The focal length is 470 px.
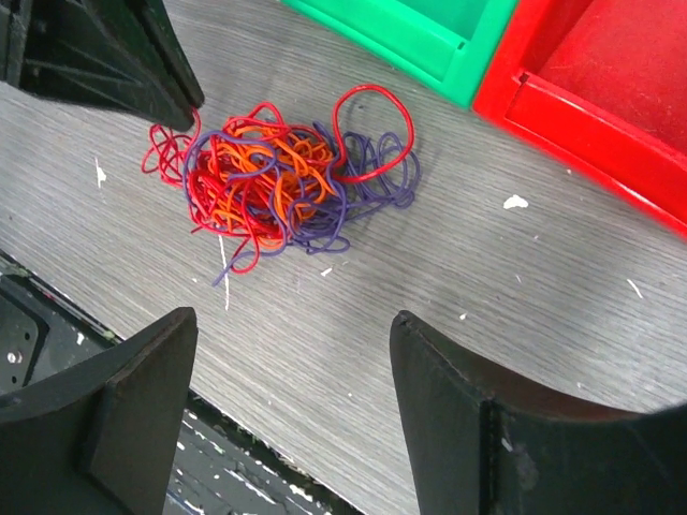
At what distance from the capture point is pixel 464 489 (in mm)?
86

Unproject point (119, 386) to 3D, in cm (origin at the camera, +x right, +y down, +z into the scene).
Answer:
(-4.2, 2.4, 8.3)

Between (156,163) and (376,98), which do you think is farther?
(156,163)

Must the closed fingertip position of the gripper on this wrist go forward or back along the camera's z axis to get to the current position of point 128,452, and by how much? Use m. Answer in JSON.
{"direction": "back", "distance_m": 0.060}

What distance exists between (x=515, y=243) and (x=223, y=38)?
0.216 m

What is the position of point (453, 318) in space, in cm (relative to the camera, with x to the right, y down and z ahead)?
(5.7, 3.2, 24.9)

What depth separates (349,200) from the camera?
0.266m

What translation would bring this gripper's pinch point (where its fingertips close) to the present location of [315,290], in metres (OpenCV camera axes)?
(0.000, -0.001, 0.126)

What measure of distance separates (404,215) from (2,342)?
338 millimetres

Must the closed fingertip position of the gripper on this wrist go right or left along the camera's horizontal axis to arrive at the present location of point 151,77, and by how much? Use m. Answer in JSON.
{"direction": "left", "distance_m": 0.065}

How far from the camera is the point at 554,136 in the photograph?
0.658 feet

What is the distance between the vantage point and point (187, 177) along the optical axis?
244mm

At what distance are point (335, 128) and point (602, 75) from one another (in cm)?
12.8

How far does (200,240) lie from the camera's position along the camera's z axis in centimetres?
30.0

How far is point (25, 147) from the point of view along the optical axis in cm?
35.4

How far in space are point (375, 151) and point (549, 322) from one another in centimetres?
12.5

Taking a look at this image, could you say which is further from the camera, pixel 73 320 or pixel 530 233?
pixel 73 320

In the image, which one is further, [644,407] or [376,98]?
[376,98]

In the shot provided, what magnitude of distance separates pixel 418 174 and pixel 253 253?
0.359 feet

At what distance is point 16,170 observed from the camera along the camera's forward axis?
0.358m

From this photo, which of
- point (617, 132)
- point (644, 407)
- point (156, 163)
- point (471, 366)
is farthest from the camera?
point (156, 163)

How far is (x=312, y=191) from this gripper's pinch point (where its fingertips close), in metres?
0.101

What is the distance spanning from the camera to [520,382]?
90 millimetres

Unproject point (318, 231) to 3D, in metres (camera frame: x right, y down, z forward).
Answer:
(-0.014, -0.014, 0.251)

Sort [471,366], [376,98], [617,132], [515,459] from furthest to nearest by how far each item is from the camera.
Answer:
1. [376,98]
2. [617,132]
3. [471,366]
4. [515,459]

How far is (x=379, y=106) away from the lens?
26.1 cm

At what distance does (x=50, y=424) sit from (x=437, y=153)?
225 millimetres
